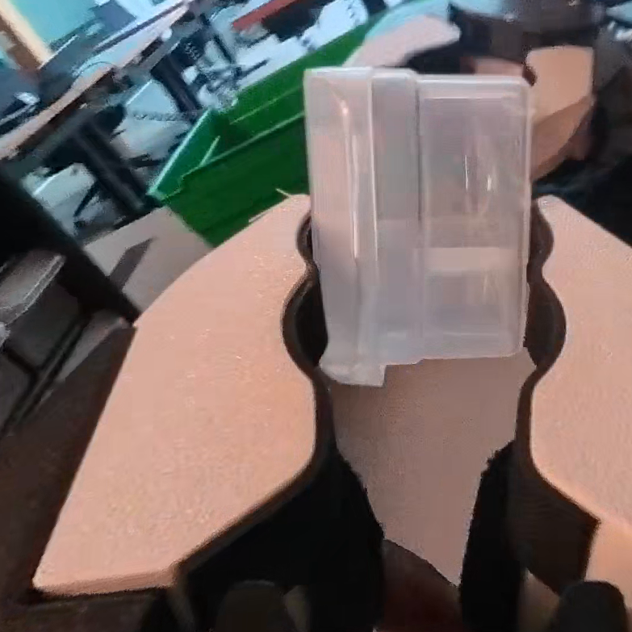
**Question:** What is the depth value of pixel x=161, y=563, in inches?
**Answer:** 2.7 in.

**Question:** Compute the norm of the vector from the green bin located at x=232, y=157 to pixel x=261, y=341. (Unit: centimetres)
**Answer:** Approximately 45.7 cm.

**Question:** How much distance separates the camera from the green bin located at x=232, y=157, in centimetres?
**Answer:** 52.7 cm.

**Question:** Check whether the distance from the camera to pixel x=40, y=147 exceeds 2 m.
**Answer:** yes

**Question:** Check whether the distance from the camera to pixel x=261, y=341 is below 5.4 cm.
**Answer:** no

